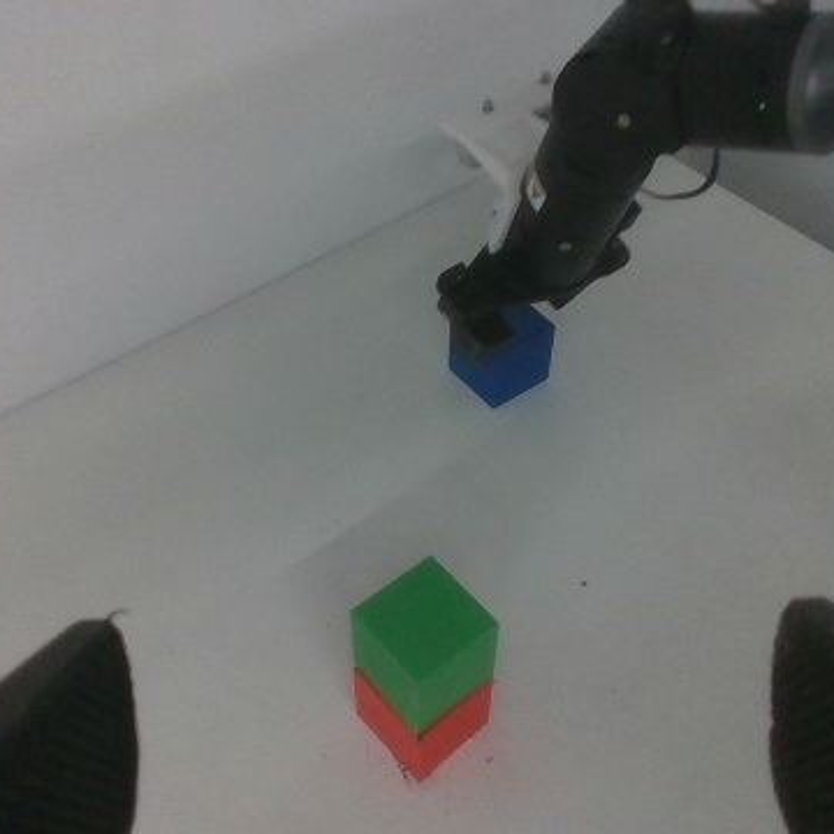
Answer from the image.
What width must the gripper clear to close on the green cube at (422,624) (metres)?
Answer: About 0.06 metres across.
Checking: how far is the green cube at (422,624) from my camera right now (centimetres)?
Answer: Depth: 48 centimetres.
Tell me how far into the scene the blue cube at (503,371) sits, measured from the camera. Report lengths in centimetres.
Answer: Close to 70 centimetres.
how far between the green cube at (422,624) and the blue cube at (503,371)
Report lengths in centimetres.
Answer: ~26 centimetres
